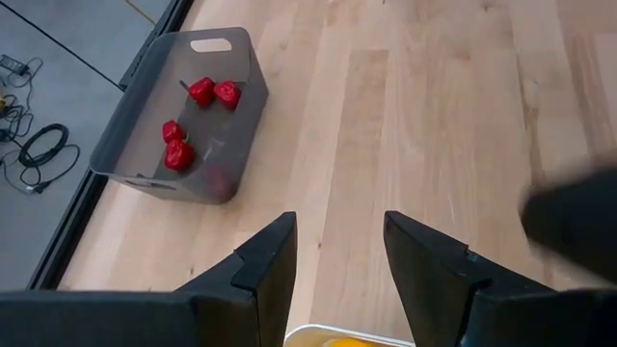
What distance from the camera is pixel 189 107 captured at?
43.0cm

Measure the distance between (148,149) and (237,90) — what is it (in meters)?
0.133

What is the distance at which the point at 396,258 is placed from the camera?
9.2 centimetres

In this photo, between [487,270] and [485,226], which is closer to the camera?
[487,270]

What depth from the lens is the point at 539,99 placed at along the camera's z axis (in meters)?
0.315

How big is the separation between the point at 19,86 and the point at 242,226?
2850mm

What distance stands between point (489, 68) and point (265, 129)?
0.264m

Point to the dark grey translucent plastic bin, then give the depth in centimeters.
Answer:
[130, 145], 35.7 centimeters

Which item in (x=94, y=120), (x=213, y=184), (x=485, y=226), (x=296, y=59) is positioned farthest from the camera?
(x=94, y=120)

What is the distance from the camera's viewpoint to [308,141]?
360 mm

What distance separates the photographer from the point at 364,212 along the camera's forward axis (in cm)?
30.7

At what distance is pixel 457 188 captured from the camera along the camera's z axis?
29.6 centimetres

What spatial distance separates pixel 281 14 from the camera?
47.4 centimetres

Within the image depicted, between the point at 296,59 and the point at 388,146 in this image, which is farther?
the point at 296,59

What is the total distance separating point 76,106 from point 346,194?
2.271 meters

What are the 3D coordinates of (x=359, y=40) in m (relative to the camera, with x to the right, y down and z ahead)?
(0.063, -0.181, 0.412)

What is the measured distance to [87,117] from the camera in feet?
6.139

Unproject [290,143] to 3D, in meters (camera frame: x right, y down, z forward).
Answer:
(-0.024, -0.039, 0.365)
